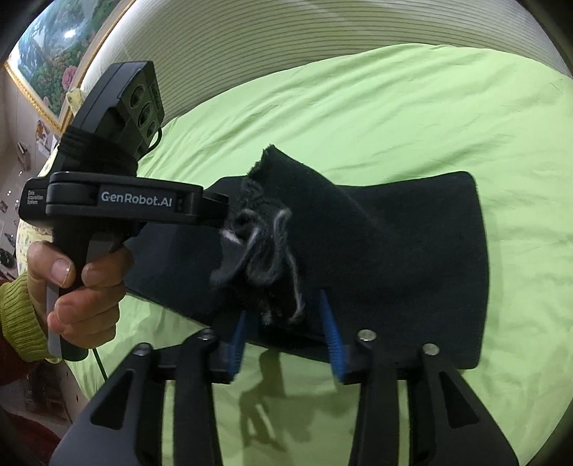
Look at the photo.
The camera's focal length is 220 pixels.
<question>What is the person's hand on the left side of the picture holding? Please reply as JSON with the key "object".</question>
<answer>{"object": "black handheld gripper device"}</answer>
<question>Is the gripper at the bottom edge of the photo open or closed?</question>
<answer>It is open.</answer>
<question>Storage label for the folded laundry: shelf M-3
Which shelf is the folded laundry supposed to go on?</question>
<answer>The folded laundry should go on shelf M-3.</answer>
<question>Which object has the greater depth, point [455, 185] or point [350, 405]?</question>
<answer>point [455, 185]</answer>
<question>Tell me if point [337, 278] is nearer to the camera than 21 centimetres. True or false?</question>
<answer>true</answer>
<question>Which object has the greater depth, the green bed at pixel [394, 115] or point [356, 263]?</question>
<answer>the green bed at pixel [394, 115]</answer>
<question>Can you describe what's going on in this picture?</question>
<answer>A hand-held black device reaches toward a bunched-up piece of dark cloth on a light green surface, while another gripper with blue tips shows at the bottom edge.</answer>
